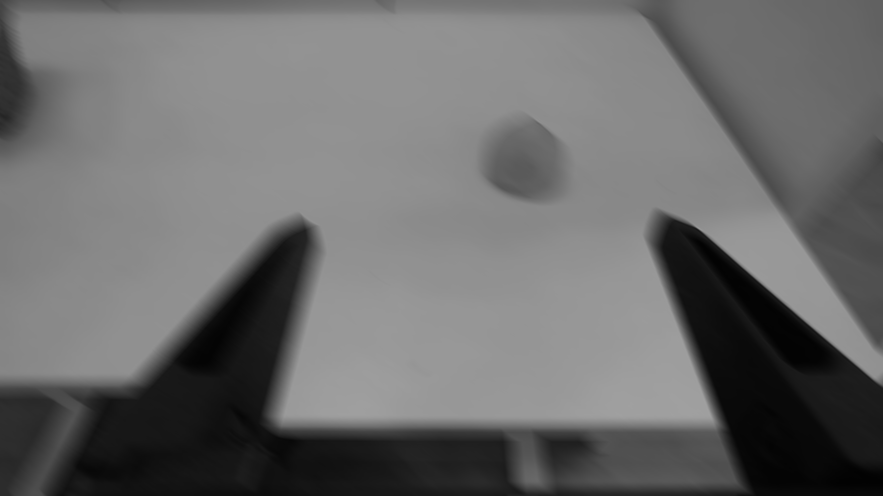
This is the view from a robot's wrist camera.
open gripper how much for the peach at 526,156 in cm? 6.8
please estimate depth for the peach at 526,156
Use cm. 36.5
